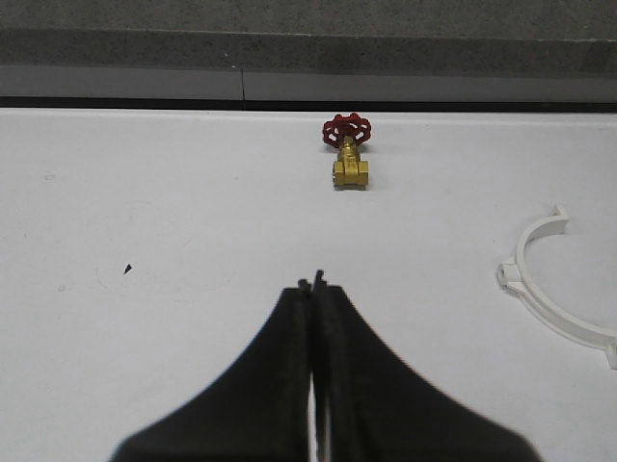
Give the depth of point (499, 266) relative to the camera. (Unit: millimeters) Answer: 401 millimeters or so.
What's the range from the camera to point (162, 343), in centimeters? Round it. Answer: It's 35 centimeters away.
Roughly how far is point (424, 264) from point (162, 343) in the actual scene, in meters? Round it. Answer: Around 0.22 meters.
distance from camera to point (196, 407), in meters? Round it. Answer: 0.07 meters, roughly.
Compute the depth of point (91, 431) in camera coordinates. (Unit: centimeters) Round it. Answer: Depth: 31 centimeters.
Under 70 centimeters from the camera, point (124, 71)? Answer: yes
